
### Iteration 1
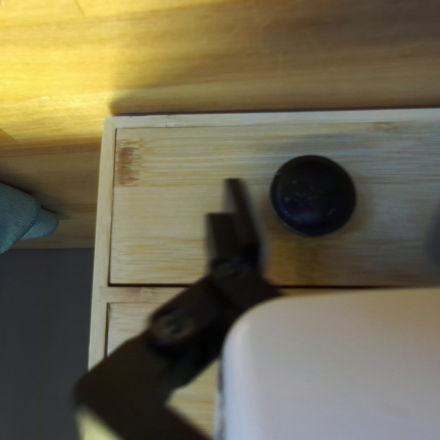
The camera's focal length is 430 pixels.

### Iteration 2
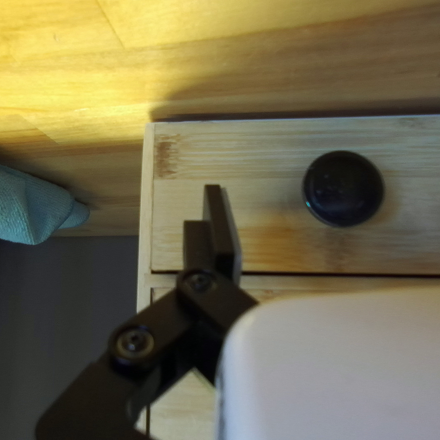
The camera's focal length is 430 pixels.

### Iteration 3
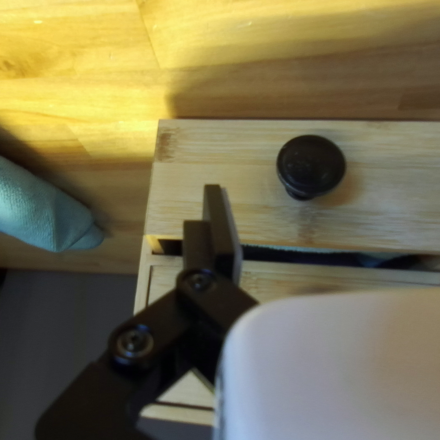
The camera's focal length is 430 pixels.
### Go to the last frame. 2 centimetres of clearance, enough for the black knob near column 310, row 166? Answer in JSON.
{"result": false}

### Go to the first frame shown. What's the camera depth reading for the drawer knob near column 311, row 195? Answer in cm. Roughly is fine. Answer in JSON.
{"result_cm": 16}

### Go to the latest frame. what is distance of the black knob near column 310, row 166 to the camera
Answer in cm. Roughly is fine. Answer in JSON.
{"result_cm": 19}

